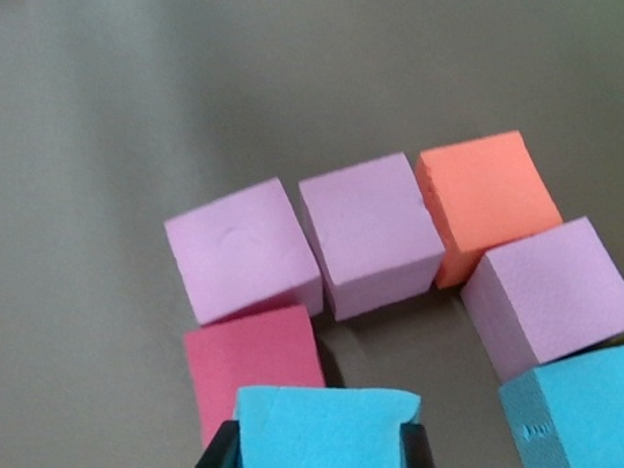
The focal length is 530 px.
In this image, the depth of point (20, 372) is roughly 303 millimetres.
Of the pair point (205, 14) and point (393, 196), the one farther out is point (205, 14).
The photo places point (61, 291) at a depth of 323 millimetres.
